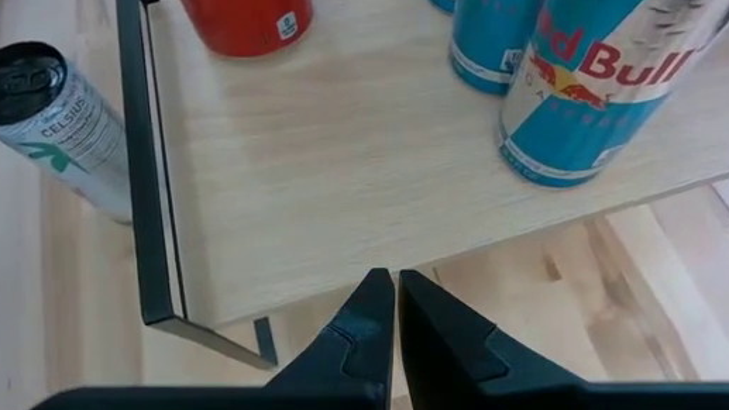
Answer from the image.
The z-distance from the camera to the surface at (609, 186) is 20.7 cm.
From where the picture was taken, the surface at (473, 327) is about 7.4 cm away.
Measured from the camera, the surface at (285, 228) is 20.6 cm away.
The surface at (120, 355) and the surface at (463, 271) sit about 26.2 cm from each other.
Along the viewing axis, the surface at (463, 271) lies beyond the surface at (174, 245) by 14.2 cm.
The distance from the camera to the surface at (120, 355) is 32.9 cm.
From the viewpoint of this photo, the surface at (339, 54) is 24.5 cm away.
